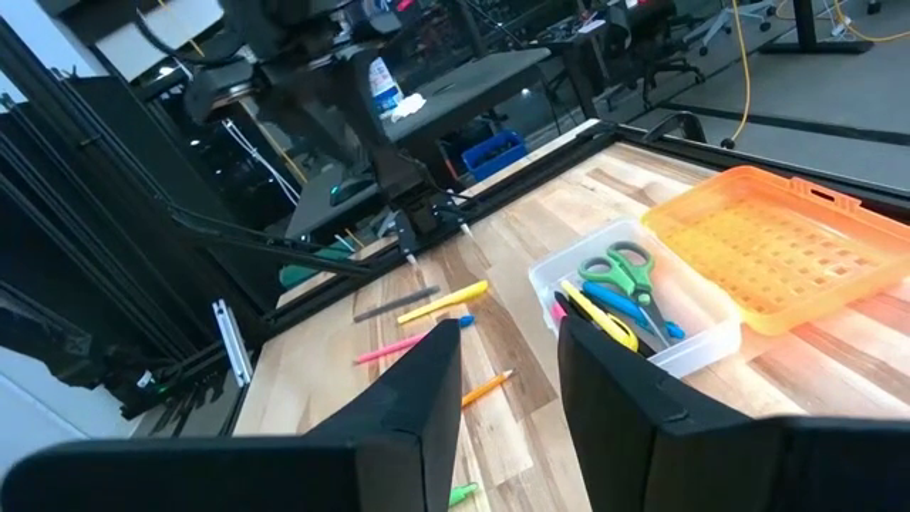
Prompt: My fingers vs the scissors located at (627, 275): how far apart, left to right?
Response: 15.3 cm to the right

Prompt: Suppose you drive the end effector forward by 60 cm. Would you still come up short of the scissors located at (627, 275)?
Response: no

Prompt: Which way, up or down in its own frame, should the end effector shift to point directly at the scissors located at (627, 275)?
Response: down

